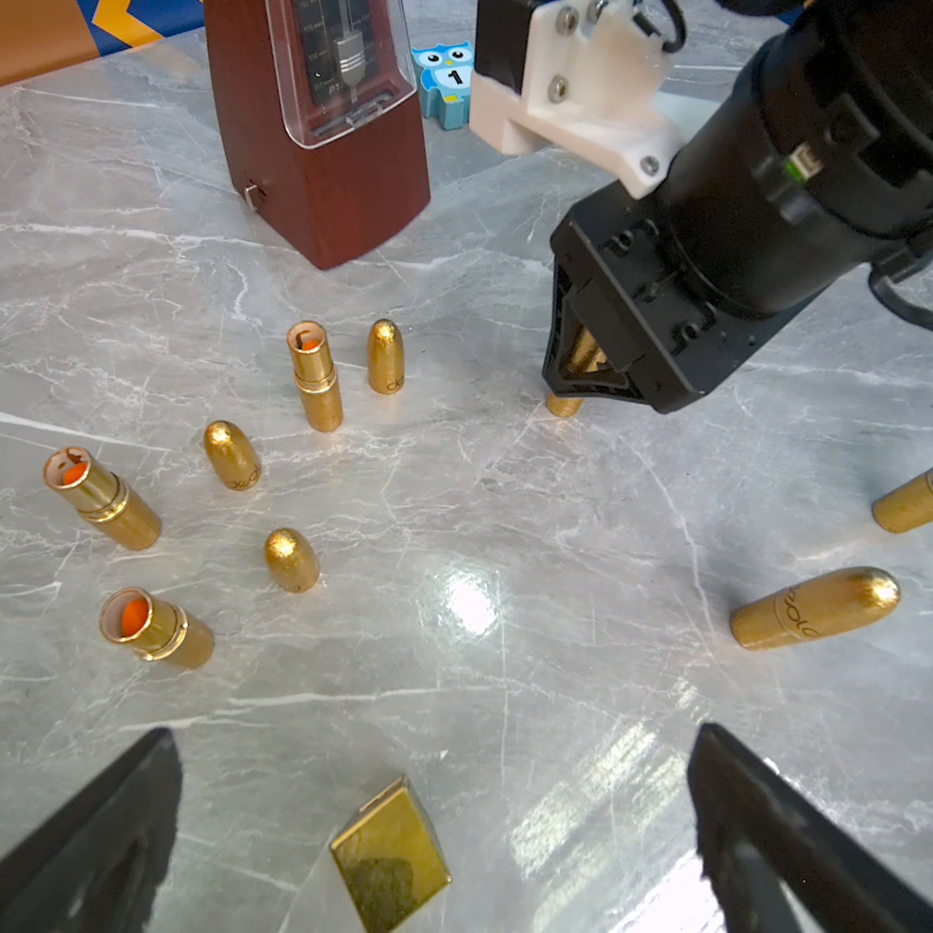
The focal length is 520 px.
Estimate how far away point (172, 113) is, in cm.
37.0
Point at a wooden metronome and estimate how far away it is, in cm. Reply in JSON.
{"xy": [312, 72], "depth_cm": 24.7}
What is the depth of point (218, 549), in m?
0.236
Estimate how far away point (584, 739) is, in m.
0.210
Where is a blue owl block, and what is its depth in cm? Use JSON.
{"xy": [442, 63], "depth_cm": 38.2}
